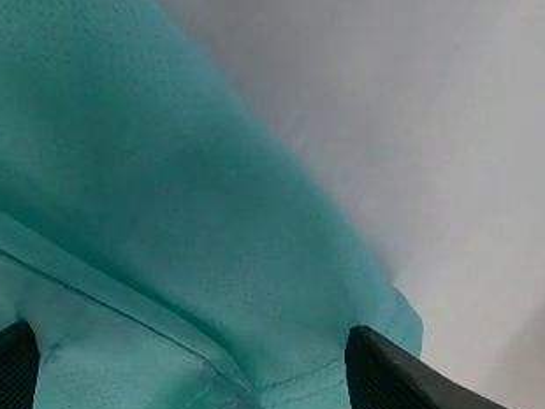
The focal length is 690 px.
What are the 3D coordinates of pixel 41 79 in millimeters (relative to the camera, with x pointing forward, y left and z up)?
(119, 41, 22)

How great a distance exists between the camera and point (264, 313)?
6.20 inches

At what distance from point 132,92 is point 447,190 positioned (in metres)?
0.080

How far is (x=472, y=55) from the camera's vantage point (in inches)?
5.98

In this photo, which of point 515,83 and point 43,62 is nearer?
point 43,62

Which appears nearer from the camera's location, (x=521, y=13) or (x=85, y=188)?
(x=85, y=188)

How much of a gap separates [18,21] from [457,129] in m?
0.097

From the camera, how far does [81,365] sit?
0.148 metres

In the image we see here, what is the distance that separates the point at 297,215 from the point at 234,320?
0.029m

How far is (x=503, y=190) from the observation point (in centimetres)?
17.3

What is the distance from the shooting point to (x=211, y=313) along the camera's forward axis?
15.3 centimetres

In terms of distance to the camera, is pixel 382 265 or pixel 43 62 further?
pixel 382 265

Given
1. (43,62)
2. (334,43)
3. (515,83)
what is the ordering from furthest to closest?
1. (515,83)
2. (334,43)
3. (43,62)

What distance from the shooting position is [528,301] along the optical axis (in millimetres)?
197

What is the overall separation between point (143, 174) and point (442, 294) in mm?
90

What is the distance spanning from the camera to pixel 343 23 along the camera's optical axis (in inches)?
5.42

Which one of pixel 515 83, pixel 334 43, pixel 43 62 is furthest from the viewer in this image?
pixel 515 83

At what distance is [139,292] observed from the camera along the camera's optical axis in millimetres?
145

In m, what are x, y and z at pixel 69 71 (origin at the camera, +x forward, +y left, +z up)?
(0.120, 0.036, 0.024)

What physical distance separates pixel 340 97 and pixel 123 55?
4.6 cm

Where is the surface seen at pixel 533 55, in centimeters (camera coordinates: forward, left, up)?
(15.8, -5.6, 3.2)

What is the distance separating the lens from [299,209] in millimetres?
150

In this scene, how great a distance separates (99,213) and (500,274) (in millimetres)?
109
